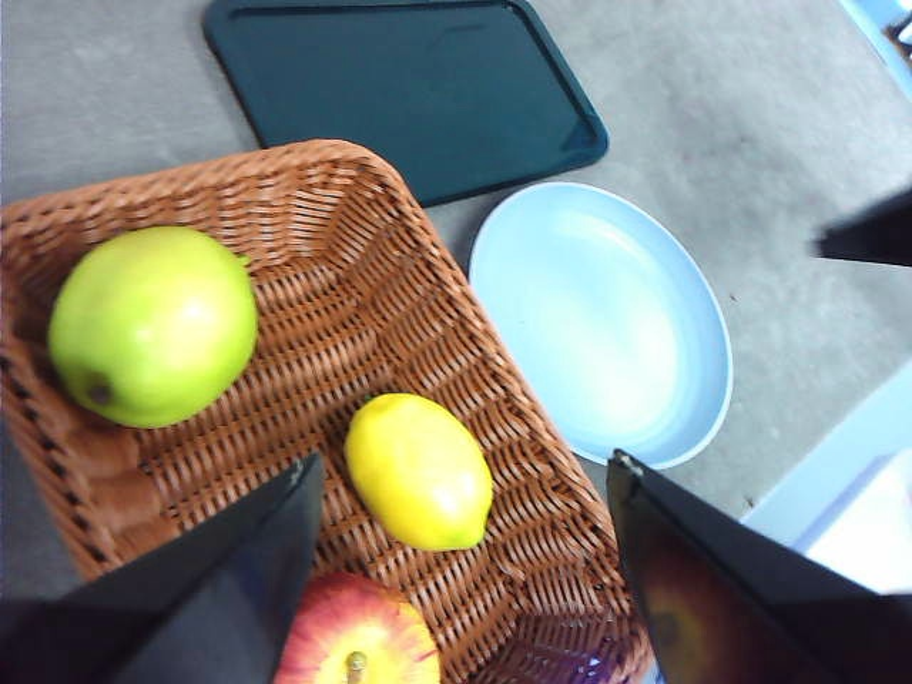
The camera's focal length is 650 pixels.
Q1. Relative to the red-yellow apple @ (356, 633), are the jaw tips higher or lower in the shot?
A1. higher

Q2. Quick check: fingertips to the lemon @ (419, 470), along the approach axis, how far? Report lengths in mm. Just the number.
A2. 122

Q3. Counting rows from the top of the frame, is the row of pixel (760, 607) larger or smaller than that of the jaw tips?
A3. larger

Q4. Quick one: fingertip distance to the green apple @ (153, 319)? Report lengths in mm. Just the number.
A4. 160

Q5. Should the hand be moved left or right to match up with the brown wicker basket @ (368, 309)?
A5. left

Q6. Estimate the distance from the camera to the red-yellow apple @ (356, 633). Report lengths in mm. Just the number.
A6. 226

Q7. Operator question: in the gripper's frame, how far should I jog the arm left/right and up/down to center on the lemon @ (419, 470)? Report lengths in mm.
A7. left 20, then down 75

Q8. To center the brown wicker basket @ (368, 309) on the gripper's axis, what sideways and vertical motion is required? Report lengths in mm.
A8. left 54, then down 35

